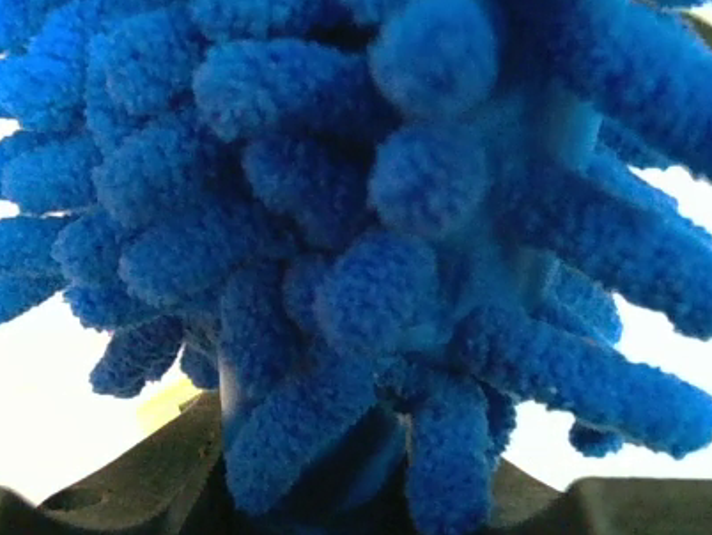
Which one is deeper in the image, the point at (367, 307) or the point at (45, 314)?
the point at (45, 314)
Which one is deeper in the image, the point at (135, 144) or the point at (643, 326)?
the point at (643, 326)
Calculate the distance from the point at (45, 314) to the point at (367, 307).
~272 mm
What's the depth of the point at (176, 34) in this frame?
~63 mm
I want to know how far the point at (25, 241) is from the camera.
~81 mm
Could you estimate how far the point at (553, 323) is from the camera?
~73 mm
